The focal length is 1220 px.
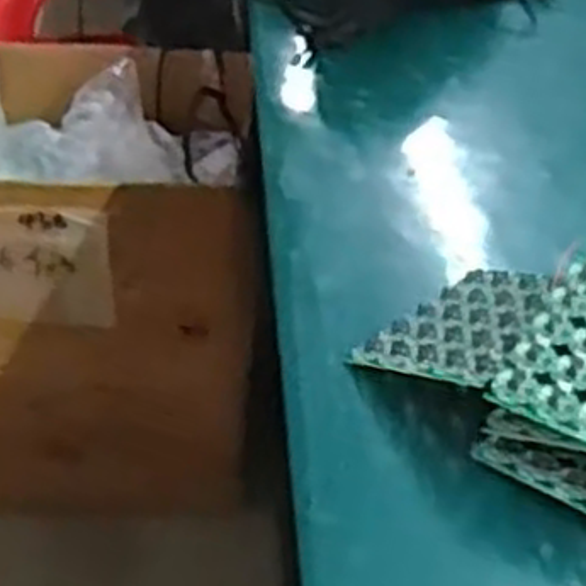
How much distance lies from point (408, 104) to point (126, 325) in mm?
561

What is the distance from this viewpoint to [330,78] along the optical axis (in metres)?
1.051

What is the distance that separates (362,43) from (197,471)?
0.609 metres

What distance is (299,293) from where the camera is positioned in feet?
2.551

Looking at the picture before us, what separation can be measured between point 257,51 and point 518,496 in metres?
0.567

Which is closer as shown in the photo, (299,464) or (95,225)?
(299,464)

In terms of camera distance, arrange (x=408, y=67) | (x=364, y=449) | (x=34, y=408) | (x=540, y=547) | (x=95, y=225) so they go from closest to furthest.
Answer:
1. (x=540, y=547)
2. (x=364, y=449)
3. (x=408, y=67)
4. (x=95, y=225)
5. (x=34, y=408)

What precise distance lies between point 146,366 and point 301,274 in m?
0.715

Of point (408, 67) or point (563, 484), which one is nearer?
point (563, 484)

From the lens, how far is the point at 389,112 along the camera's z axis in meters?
0.999

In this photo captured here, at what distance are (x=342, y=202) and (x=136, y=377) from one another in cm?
68.6

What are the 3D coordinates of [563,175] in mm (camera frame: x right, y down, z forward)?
(202, -88, 906)

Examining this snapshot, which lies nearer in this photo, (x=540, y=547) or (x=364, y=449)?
(x=540, y=547)

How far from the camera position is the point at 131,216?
141.1cm

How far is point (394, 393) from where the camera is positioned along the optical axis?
2.266 feet

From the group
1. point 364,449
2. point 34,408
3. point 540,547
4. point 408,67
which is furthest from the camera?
point 34,408

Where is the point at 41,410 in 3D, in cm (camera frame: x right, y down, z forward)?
(-31.0, 14.4, 154.3)

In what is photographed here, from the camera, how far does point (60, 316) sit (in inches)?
57.14

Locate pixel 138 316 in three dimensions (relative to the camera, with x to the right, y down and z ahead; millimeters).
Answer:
(-181, 27, 1453)

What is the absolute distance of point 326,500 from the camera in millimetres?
619

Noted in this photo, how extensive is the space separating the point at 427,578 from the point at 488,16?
0.771 metres

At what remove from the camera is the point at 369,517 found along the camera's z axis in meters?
0.603

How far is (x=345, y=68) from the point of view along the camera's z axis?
107.1cm
